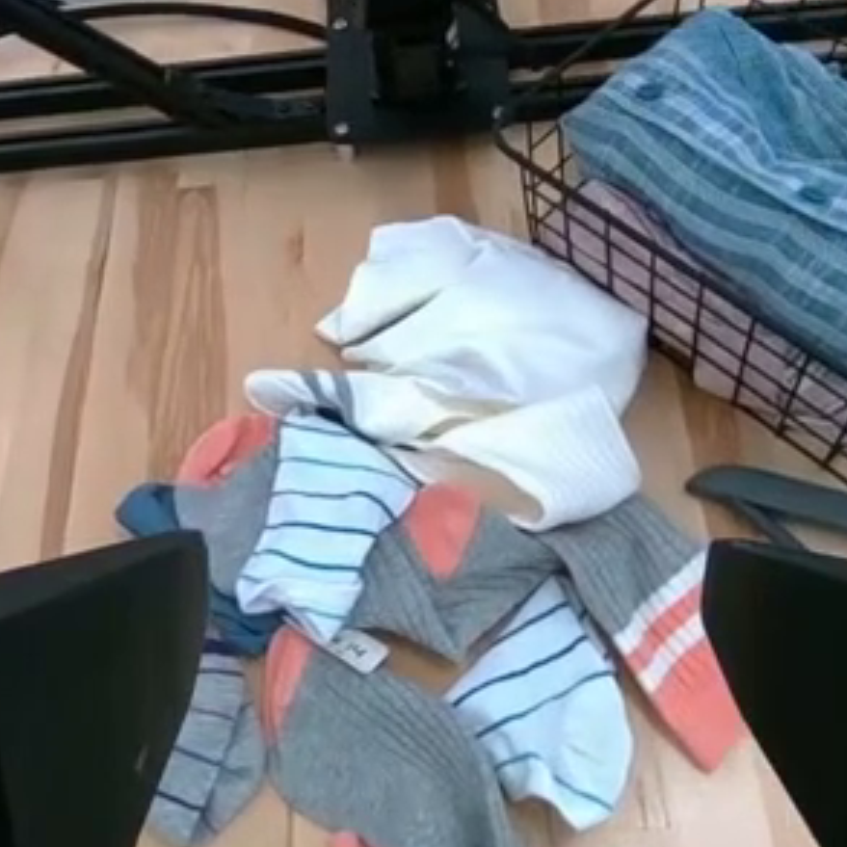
How much is the width of the sock at [539, 703]? Use a full sentence. To fit around the sock at [539, 703], the fingers should spread 6.9 cm.
Along the viewing direction, how far away is the white tag at [354, 646]? Use a full sentence. Measured from the camera, the white tag at [354, 646] is 46.4 cm away.
In the actual world, the white garment at [501, 351] is how far from the sock at [539, 703]? Use a full sentence. The sock at [539, 703] lies at a distance from the white garment at [501, 351] of about 18.2 cm.
